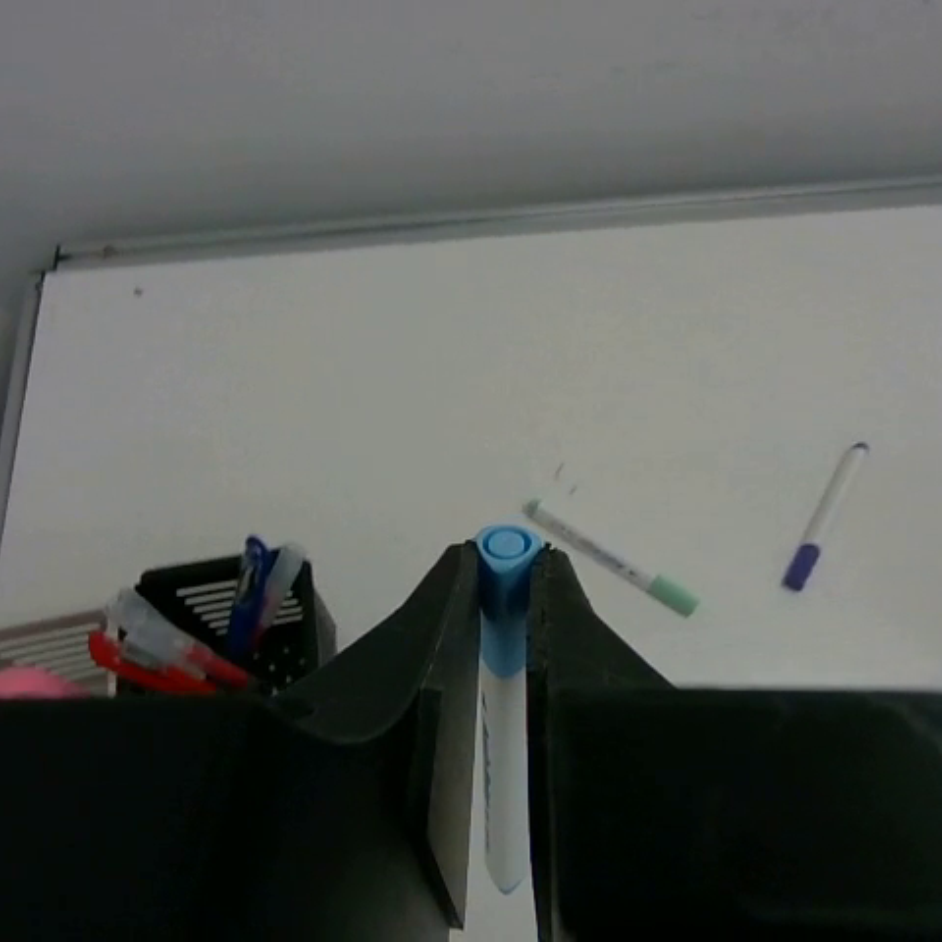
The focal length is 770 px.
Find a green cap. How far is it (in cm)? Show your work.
Pixel: (662, 589)
Opposite edges: (652, 581), (693, 608)
Size in the image = sqrt((693 - 652)^2 + (608 - 581)^2) = 49 px
True size: about 3.0 cm
Depth = focal length * true size / size in the image = 770 * 3.0 / 49 = 47.1 cm
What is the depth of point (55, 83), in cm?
51.8
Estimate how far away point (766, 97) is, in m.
0.627
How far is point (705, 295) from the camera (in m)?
0.597
